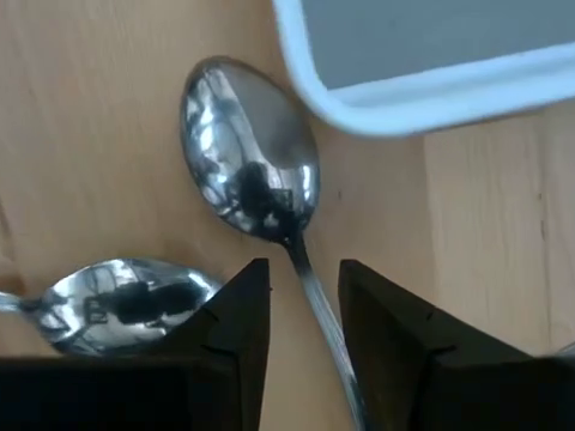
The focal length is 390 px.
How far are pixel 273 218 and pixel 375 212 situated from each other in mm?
41

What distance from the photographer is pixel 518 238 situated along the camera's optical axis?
15.3cm

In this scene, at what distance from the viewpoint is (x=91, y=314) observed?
0.398ft

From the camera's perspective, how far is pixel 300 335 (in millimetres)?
141

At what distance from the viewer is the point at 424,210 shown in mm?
144

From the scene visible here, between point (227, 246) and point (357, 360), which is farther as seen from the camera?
point (227, 246)

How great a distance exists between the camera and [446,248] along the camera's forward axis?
0.485 ft

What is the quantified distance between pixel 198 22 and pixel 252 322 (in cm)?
9.7

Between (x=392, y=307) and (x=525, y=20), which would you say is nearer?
(x=392, y=307)

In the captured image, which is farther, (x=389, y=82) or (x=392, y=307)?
(x=389, y=82)

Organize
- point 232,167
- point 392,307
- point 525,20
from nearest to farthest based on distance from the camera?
point 392,307, point 232,167, point 525,20

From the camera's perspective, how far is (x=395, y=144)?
139 millimetres

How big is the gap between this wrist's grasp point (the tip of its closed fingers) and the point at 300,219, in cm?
2.2

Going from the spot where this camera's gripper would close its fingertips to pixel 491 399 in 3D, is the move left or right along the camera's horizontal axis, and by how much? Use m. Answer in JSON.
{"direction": "right", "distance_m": 0.019}

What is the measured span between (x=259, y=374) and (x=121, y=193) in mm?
73

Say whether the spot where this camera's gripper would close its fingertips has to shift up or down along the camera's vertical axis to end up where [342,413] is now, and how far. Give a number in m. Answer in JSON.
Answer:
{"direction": "down", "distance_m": 0.056}

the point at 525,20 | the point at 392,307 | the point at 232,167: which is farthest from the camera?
the point at 525,20

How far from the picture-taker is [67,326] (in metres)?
0.121

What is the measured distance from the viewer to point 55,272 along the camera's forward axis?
0.123m

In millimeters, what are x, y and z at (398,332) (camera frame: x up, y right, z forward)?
(-21, 20, 70)

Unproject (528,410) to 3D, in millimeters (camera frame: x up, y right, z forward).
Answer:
(-20, 25, 41)

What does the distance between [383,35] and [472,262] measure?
0.291 ft

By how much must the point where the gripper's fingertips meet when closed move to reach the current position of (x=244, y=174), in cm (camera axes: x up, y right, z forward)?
(3.1, -1.8, 0.8)

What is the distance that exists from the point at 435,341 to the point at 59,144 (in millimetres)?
118

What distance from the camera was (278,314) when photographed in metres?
0.139

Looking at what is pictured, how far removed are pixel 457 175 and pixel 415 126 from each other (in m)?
0.065

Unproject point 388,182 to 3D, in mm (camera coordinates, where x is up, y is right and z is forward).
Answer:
(12, 36, 140)
